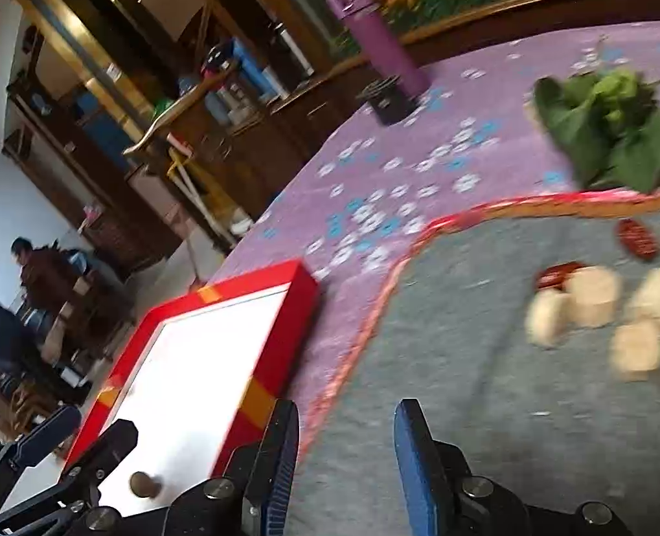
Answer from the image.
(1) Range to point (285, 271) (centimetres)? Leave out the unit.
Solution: 34.0
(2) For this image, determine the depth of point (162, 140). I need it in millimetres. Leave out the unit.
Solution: 2156
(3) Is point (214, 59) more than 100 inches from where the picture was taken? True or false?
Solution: false
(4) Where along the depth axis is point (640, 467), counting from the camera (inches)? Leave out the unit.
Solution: 4.4
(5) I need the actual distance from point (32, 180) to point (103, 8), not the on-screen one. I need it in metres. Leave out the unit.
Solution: 3.393
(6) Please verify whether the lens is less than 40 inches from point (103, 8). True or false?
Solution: false
